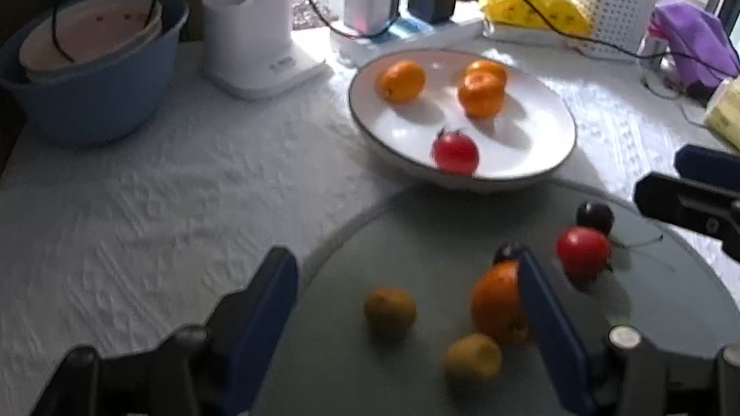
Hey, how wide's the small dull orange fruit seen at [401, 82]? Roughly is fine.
about 40 mm

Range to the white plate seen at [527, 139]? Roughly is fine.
about 316 mm

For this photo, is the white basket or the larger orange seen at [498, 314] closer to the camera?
the larger orange

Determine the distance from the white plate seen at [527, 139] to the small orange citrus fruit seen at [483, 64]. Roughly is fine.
about 79 mm

